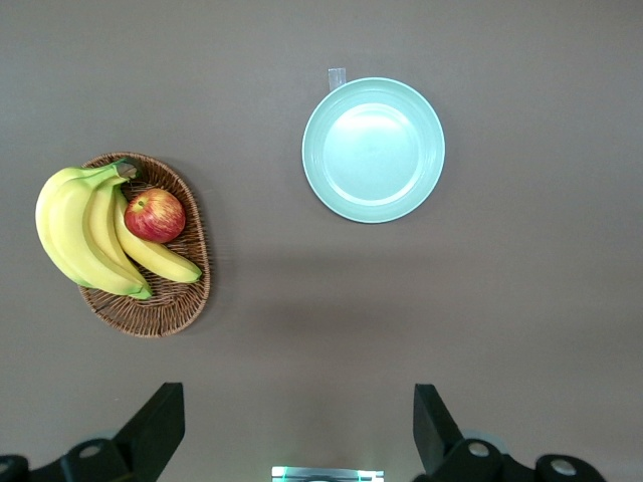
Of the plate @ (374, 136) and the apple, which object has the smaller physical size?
The apple
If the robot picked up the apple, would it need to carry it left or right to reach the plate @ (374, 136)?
Right
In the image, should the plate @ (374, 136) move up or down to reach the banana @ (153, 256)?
Down
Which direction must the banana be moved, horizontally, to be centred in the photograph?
Right
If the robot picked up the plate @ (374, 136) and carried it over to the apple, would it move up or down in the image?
Down
